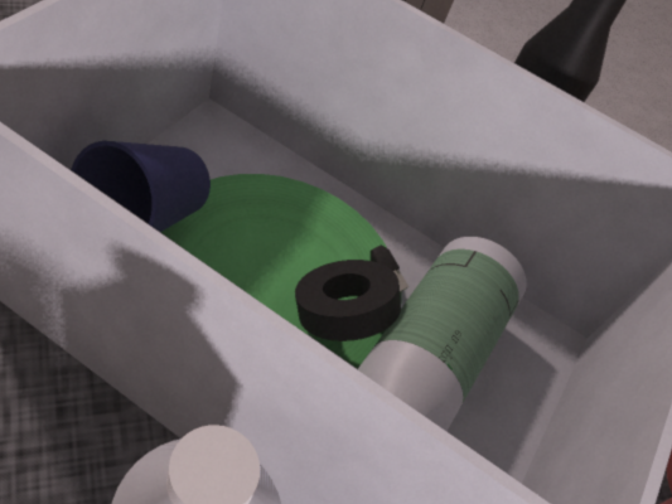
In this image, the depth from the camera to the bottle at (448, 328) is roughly 43.9 cm.
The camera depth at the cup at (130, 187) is 48.4 cm.
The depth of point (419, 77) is 48.8 cm.
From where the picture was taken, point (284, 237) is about 53.2 cm away.
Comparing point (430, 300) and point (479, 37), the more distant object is point (479, 37).
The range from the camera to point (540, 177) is 48.6 cm.
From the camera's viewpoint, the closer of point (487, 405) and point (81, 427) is point (81, 427).
